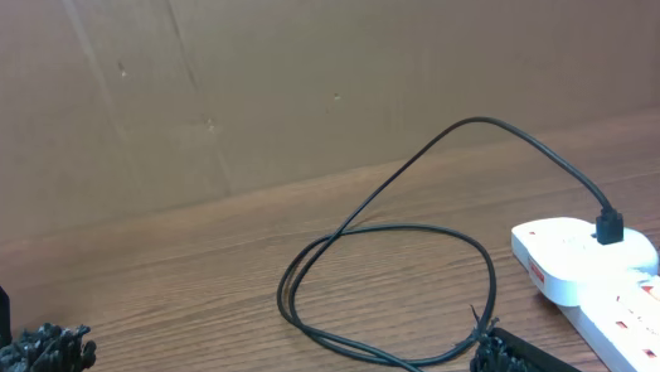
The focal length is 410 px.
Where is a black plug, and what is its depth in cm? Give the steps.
Location: (610, 220)
Endpoints: (609, 209), (609, 242)
Span in pixels = 242 − 209 = 33 px
True span ≈ 2.2 cm
Distance from the camera = focal length × true span ÷ span in pixels = 410 × 2.2 ÷ 33 = 27.3 cm
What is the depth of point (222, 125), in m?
0.619
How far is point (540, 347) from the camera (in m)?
0.279
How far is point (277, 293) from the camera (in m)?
0.402
